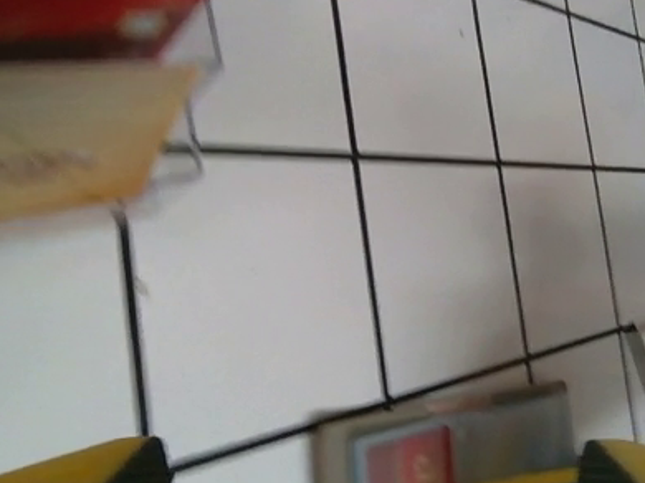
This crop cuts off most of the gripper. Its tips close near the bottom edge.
Relative to the gripper, where exactly is the tray at (210, 45): left/right, above/below, ahead/behind in cm?
Answer: left by 5.6, up by 2.9, forward by 16.4
